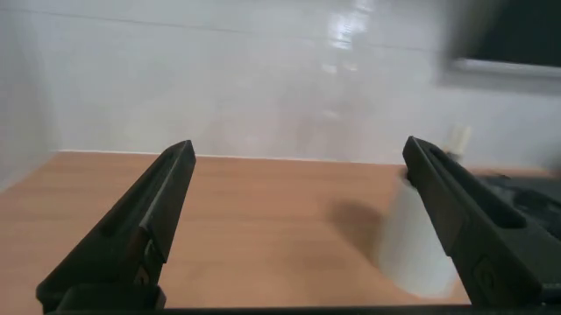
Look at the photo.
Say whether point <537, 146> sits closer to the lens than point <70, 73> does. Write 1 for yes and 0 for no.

0

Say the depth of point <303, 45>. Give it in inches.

I'd estimate 33.2 in.

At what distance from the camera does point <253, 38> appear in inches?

About 32.2 in from the camera.

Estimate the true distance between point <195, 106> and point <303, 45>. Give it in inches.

Estimated: 14.8 in.

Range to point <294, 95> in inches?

The depth is 35.9 in.

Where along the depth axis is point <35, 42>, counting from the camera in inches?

Depth: 30.1 in.

